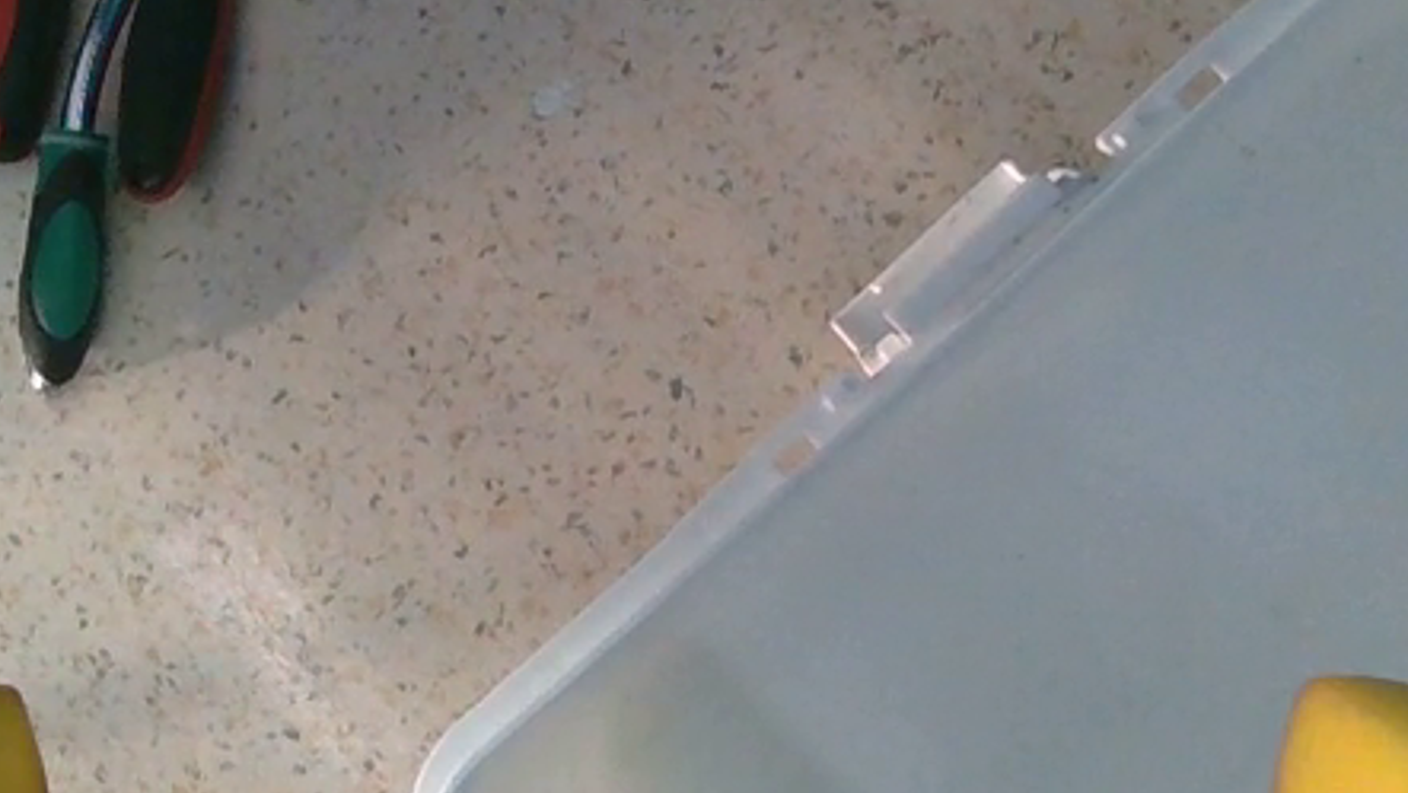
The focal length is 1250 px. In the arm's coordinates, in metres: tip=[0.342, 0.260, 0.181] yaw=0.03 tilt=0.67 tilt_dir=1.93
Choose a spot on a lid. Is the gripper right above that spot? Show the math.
Lid: pixel (1237, 415)
Where the gripper would land: (859, 590)
Error right in the image ≈ 0.073 m
Error up in the image ≈ 0.033 m
Image right, in the arm's axes = (cos(yaw), sin(yaw)) = (cos(0.03), sin(0.03)) = (1.000, 0.030)
Image up, in the arm's axes = (-sin(yaw), cos(yaw)) = (-0.030, 1.000)
Move = error right · image right + error up · image up = 0.073 · (1.000, 0.030) + 0.033 · (-0.030, 1.000) = (0.072, 0.035) m
New position = tip + move = (0.342, 0.260) + (0.072, 0.035) = (0.414, 0.295) m
Distance to move = √(0.072² + 0.035²) = 0.080 m
Lined up (within 0.02 m)? 0.080 ≥ 0.02, so no
